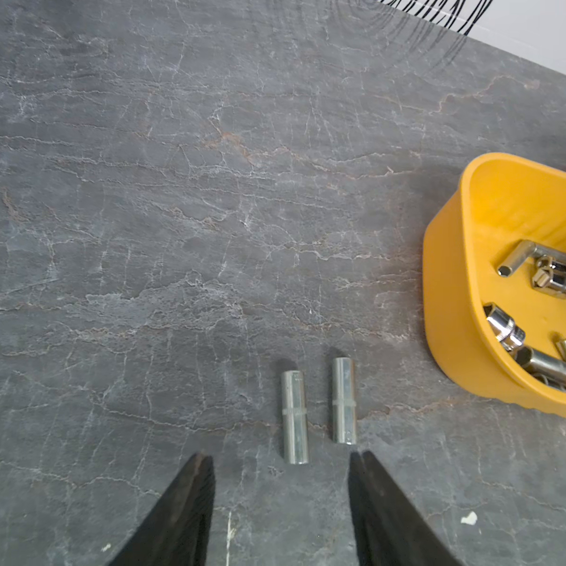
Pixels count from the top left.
Prompt: The socket @ (556, 280), left of the hand or right of it?
Response: Right.

Prompt: Compute the depth of the socket @ (556, 280) in camera coordinates. Roughly is fine.
Response: ~26 cm.

Prompt: Check whether the sockets @ (294, 416) sits less than 7.1 cm away from the jaw tips. Write 1 for yes and 0 for no.
Response: 0

